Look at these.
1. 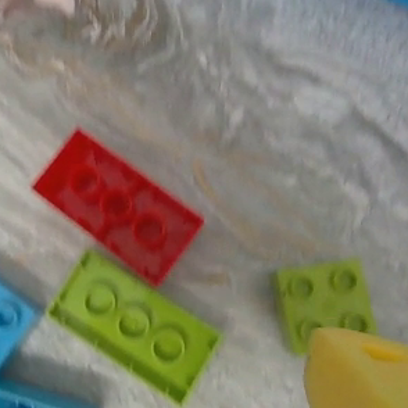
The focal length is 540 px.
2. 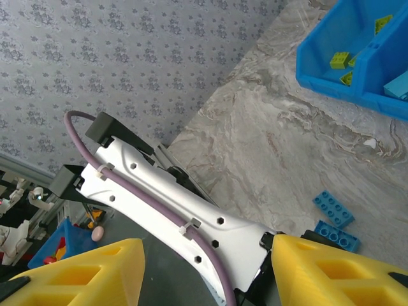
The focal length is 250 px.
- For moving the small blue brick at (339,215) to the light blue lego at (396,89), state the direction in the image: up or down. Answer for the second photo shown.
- up
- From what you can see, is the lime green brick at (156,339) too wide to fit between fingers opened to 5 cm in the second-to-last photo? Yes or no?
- no
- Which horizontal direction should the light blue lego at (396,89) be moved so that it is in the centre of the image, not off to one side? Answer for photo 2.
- left
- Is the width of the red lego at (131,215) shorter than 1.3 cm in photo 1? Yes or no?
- no
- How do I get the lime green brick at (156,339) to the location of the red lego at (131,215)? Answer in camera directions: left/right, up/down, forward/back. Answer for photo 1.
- left by 1.0 cm, up by 4.7 cm, forward by 0.5 cm
